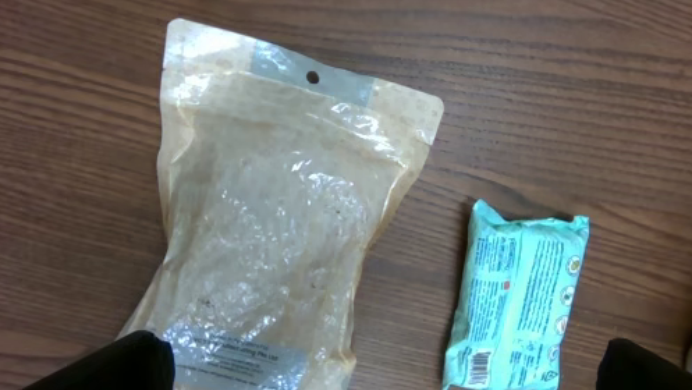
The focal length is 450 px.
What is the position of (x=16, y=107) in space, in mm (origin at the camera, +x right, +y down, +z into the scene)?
(-189, -50, 274)

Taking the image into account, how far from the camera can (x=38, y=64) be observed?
272mm

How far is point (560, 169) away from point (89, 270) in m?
0.305

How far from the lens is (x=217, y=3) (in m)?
0.275

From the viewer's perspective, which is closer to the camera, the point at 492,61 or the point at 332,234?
the point at 332,234

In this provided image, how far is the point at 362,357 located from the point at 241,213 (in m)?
0.127

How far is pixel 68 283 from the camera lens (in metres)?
0.282

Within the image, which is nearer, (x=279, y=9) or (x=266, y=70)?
(x=266, y=70)

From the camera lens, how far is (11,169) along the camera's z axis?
276 mm

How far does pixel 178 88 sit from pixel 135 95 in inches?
1.63

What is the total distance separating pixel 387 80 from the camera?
284 millimetres

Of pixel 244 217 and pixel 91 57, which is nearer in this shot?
pixel 244 217

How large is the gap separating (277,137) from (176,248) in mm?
81

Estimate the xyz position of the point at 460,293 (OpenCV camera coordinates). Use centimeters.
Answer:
(7.6, 6.5, 29.4)

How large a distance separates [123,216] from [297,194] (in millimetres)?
112

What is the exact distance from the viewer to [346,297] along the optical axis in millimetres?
256

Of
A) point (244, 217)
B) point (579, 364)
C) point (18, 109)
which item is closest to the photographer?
point (244, 217)

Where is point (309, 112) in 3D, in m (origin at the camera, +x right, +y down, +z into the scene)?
(-0.020, -0.046, 0.257)

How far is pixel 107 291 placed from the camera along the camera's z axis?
0.931 ft

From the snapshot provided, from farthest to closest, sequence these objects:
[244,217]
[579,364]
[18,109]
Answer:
[579,364], [18,109], [244,217]

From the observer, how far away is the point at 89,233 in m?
0.281

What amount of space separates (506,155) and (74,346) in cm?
29.5

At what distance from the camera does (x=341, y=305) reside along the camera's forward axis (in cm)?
25.6
